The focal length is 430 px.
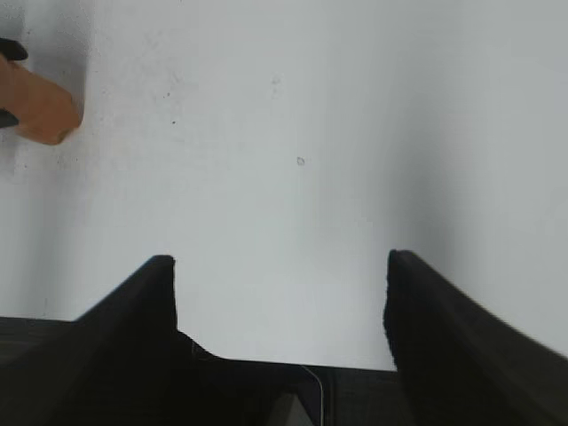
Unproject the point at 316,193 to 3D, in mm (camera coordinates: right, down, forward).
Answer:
(29, -4, 417)

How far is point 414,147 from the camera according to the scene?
0.411 meters

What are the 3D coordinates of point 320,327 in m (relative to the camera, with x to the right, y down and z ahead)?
(0.032, 0.120, 0.401)

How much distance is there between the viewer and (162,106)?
45.1 centimetres

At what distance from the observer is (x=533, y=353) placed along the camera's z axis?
0.240 ft

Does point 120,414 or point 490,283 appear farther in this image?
point 490,283

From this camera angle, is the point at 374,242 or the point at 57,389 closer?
the point at 57,389

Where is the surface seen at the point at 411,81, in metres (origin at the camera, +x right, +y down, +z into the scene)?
(0.120, -0.111, 0.420)

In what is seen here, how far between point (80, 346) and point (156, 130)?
1.299ft

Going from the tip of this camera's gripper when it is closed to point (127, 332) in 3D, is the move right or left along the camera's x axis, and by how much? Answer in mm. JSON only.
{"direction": "left", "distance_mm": 30}

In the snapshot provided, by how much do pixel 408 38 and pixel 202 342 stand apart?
0.353 meters

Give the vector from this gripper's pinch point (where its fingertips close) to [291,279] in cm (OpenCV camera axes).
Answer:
(0.6, 5.2, 28.8)

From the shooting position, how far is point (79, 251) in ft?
1.448

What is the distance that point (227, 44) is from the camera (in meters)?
0.451

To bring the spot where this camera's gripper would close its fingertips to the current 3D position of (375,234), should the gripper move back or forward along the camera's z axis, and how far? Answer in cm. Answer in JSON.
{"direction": "forward", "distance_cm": 28.3}

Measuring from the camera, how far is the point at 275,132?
1.413ft

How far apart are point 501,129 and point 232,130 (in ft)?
0.835

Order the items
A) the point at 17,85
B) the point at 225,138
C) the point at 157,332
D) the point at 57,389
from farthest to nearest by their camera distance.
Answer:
the point at 225,138 → the point at 17,85 → the point at 157,332 → the point at 57,389

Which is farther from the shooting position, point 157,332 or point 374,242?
point 374,242

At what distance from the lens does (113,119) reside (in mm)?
456

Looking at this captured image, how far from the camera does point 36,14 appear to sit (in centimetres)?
48.7

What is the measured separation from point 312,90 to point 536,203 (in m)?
0.229

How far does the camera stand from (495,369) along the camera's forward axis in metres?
0.068

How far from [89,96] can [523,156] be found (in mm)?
433

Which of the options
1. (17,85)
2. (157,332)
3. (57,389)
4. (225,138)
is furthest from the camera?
(225,138)

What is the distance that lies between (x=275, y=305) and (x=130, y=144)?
22.1 cm

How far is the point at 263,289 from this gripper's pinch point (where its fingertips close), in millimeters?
298
